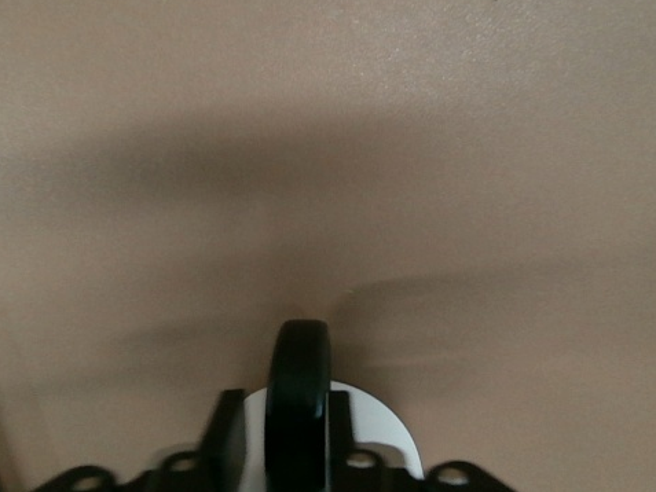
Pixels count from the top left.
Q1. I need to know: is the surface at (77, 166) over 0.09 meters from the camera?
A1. Yes.

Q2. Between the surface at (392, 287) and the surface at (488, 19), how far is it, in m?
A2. 0.101 meters.

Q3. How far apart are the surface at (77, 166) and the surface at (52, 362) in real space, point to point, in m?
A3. 0.084 meters.

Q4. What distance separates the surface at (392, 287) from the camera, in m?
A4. 0.205 meters.

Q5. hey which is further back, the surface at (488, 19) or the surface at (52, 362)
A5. The surface at (52, 362).

